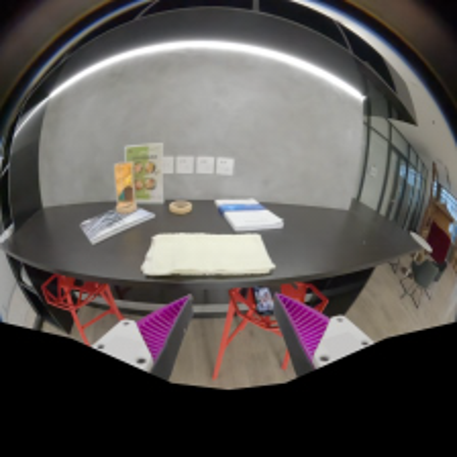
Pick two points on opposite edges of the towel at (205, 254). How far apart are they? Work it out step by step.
Actual size ≈ 34.5 cm
Edge pixels: (147, 254), (266, 254)
Size in pixels = 266 - 147 = 119 px
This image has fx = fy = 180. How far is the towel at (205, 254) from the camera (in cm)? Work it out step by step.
Depth = focal length × actual size / size in pixels = 180 × 34.5 / 119 = 52.2 cm
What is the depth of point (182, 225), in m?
0.672
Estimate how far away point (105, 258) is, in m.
0.439
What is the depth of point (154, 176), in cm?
79.5
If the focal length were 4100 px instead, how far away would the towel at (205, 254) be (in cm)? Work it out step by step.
Depth = focal length × actual size / size in pixels = 4100 × 34.5 / 119 = 1188.7 cm
